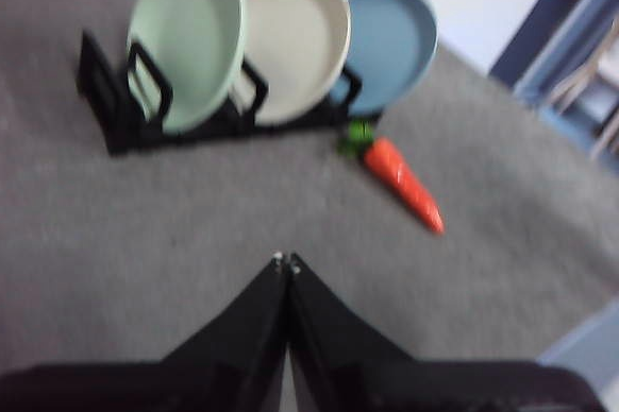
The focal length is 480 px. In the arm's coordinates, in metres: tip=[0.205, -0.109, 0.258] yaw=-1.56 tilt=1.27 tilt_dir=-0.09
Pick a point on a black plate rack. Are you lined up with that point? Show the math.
Black plate rack: pixel (113, 98)
Going straight down, the gripper lands: below the picture
Gap right in the picture ≈ -0.125 m
Gap up in the picture ≈ 0.359 m
Picture right, in the arm's axes = (cos(yaw), sin(yaw)) = (cos(-1.56), sin(-1.56)) = (0.011, -1.000)
Picture up, in the arm's axes = (-sin(yaw), cos(yaw)) = (1.000, 0.011)
Move = gap right × picture right + gap up × picture up = -0.125 × (0.011, -1.000) + 0.359 × (1.000, 0.011) = (0.358, 0.129) m
Target = tip + move = (0.205, -0.109) + (0.358, 0.129) = (0.563, 0.020) m
Distance to move = √(0.358² + 0.129²) = 0.381 m
Lined up (within 0.02 m)? 0.381 ≥ 0.02, so no
